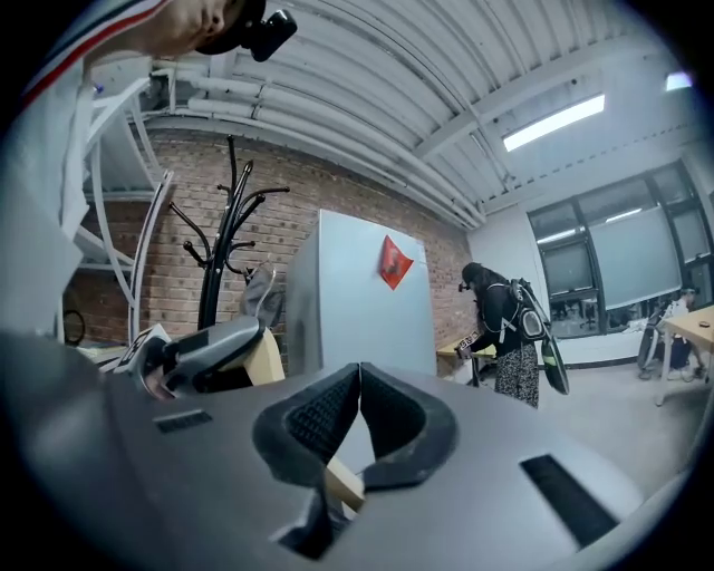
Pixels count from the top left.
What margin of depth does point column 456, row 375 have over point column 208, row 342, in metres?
1.87 m.
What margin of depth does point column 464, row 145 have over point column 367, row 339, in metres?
0.90 m.
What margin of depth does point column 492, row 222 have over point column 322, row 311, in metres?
1.89 m.
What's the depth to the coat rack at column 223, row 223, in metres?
0.41 m.
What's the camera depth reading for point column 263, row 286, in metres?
0.43 m.
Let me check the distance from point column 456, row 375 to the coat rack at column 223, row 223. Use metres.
2.80 m.
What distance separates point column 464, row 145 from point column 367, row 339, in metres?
2.23 m.
